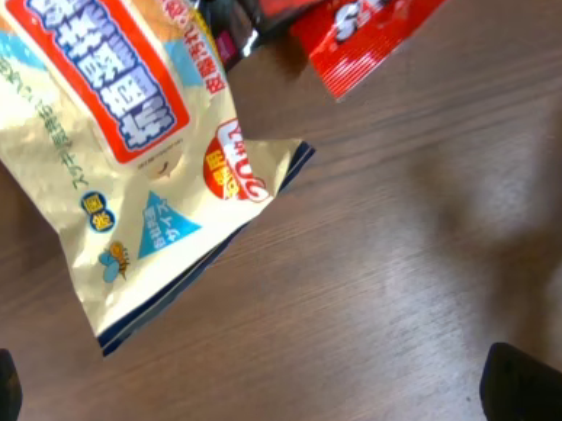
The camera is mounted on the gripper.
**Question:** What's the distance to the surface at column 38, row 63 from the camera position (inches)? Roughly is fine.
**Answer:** I'd estimate 8in.

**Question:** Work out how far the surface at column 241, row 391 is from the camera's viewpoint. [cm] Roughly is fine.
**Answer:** The camera is 30cm from the surface at column 241, row 391.

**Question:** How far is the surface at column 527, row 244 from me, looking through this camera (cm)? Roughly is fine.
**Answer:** The depth is 35cm.

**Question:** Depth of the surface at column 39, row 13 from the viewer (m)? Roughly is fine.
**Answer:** That's 0.19m.

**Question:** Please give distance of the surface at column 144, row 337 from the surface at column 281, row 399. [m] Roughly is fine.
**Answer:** Close to 0.10m.

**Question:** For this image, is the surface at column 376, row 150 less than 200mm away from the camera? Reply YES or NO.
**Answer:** NO

